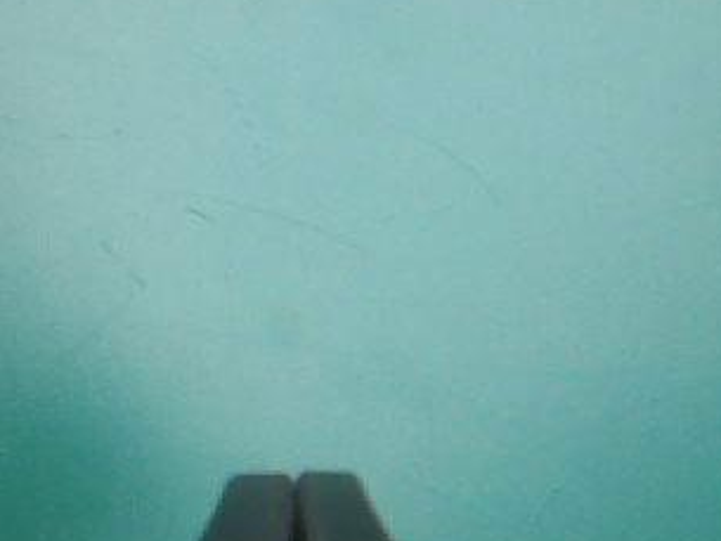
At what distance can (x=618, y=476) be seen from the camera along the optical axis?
0.345 m

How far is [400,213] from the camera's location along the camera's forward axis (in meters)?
0.336

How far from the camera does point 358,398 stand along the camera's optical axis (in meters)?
0.328

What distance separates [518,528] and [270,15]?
0.532 feet

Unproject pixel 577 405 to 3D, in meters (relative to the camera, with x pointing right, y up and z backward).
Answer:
(0.063, -0.039, -0.344)

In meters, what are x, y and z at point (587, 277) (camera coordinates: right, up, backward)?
(0.066, -0.002, -0.348)

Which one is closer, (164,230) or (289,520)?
(289,520)

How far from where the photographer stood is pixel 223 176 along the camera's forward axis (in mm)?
324

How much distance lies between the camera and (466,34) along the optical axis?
345 millimetres

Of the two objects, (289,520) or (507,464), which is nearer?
(289,520)

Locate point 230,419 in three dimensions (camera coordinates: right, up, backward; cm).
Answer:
(-3.6, -4.1, -31.9)

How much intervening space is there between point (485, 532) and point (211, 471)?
80mm

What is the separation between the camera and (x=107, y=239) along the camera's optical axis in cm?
31.5

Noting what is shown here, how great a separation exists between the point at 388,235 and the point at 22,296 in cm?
10.3

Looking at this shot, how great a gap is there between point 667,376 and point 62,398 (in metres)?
0.175

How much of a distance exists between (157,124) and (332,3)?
0.062 m

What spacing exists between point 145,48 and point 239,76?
0.090ft

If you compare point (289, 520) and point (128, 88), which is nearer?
point (289, 520)

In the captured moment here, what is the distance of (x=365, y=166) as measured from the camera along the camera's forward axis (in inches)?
13.17

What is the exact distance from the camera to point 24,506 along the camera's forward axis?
0.999 ft

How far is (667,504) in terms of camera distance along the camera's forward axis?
348mm
